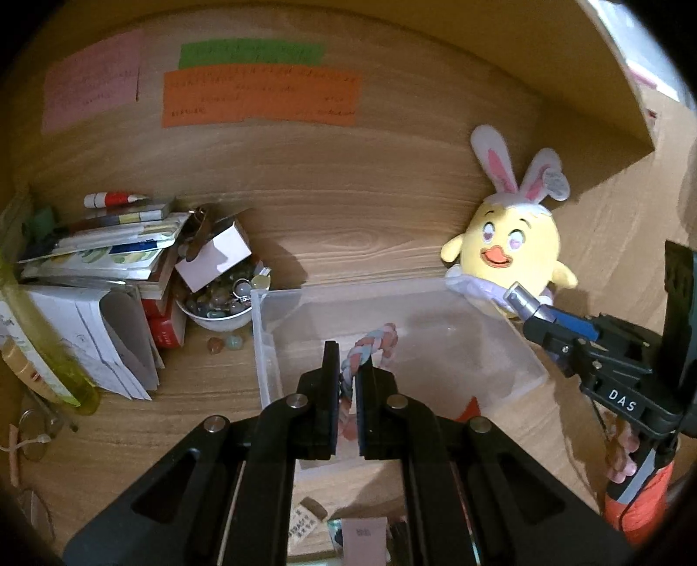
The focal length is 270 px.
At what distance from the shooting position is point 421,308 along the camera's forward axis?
0.326 metres

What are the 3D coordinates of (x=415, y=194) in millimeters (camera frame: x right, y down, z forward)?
(93, -120, 347)

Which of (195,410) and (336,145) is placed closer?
(195,410)

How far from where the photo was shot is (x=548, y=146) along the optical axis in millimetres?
306

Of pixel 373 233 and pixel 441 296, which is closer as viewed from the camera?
pixel 441 296

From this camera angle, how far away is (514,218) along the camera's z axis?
0.978 feet

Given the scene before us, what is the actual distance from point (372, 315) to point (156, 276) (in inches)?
8.98

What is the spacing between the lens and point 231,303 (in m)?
0.240

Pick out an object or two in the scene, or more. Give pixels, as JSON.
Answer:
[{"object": "clear plastic bin", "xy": [262, 348]}, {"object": "braided pink-and-blue bracelet", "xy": [370, 344]}, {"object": "tall yellow-green bottle", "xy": [48, 348]}, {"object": "wooden desk", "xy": [131, 436]}]

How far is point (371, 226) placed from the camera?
1.175 feet

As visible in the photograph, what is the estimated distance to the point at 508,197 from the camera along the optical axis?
0.317 metres

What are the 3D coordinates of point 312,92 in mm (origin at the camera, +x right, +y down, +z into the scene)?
(-36, -195, 224)

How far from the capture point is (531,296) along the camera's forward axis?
172 mm

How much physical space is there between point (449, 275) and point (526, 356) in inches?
7.58

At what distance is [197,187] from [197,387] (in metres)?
0.210

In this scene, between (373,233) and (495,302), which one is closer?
(495,302)

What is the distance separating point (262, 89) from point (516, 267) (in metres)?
0.362

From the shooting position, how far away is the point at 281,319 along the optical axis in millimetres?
259
